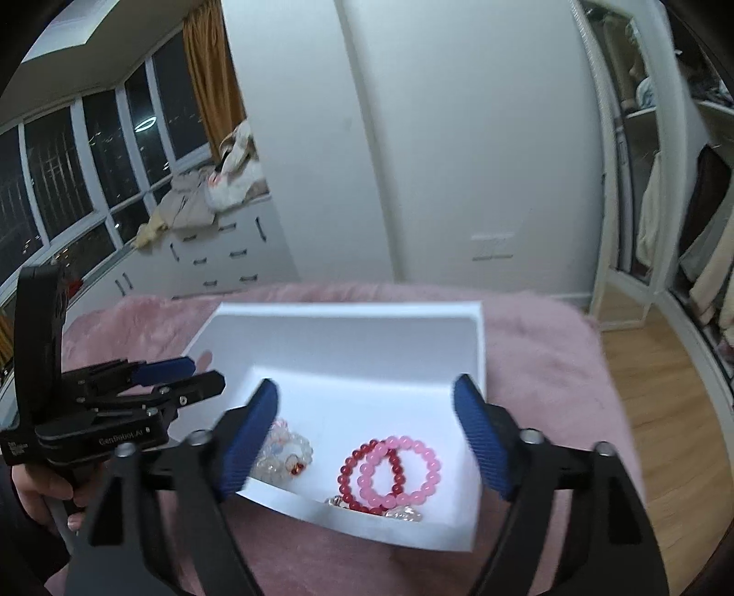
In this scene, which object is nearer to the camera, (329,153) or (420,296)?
(420,296)

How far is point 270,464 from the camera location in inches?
9.42

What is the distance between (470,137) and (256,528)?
106.9 cm

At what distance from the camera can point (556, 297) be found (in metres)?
1.063

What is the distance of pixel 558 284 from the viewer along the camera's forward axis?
1024 mm

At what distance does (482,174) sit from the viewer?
0.847 meters

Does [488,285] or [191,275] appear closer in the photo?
[488,285]

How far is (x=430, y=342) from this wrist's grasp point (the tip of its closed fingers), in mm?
125

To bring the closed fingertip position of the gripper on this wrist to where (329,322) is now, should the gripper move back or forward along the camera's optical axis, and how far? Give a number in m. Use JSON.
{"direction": "forward", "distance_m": 0.130}

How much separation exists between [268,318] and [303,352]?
0.177ft

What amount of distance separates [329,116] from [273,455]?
85.4cm

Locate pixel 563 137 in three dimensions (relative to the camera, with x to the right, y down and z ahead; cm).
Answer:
(68.3, -58.4, 66.8)

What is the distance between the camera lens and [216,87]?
1240 millimetres

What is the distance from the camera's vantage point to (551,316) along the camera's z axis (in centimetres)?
30.9

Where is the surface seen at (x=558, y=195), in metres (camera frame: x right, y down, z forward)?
(0.704, -0.408, 0.805)

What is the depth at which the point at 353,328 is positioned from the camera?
256 mm

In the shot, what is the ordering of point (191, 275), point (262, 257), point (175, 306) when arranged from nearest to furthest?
point (175, 306)
point (262, 257)
point (191, 275)

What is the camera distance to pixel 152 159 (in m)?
1.783

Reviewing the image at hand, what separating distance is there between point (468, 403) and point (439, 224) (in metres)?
0.991

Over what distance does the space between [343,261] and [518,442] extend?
0.986 meters

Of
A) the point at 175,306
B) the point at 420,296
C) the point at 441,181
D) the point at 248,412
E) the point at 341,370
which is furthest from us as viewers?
the point at 441,181

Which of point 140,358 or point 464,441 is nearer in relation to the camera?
point 464,441

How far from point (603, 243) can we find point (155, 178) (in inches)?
128.74

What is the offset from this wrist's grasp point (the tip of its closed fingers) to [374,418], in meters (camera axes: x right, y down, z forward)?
(0.006, 0.077, 0.138)

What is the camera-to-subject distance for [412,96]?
72.4 cm

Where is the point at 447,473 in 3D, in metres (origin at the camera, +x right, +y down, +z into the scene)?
(0.069, 0.144, 0.203)

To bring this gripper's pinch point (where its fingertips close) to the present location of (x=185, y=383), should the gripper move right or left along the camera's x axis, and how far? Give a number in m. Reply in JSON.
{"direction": "left", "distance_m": 0.117}
